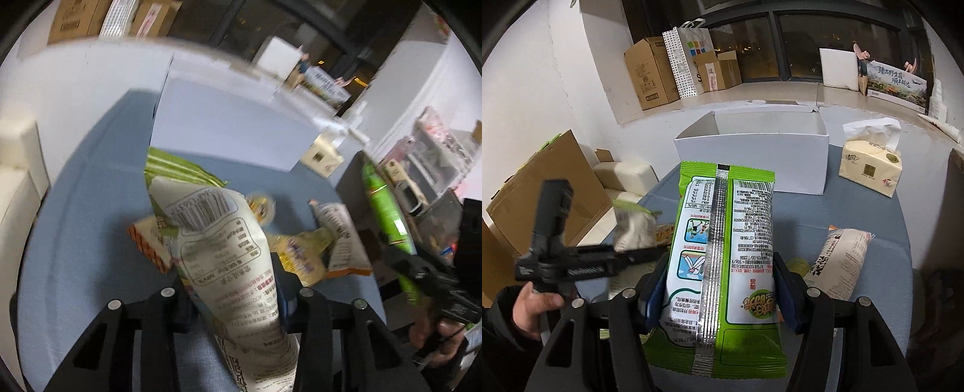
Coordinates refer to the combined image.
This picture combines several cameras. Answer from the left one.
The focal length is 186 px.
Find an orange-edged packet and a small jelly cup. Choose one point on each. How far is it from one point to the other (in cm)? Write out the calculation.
Orange-edged packet: pixel (341, 239), depth ≈ 25.1 cm
Small jelly cup: pixel (261, 205), depth ≈ 23.5 cm
Gap across the image ≈ 13.8 cm
Depth gap = 25.1 - 23.5 = 1.6 cm
Distance = √(gap across the image² + depth gap²) = √(13.8² + 1.6²) = 13.9 cm
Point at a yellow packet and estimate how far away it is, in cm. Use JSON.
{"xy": [299, 257], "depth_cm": 21.5}
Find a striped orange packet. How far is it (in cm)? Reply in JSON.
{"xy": [148, 241], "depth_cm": 15.3}
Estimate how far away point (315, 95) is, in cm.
71.4
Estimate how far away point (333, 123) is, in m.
0.39
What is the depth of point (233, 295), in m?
0.07
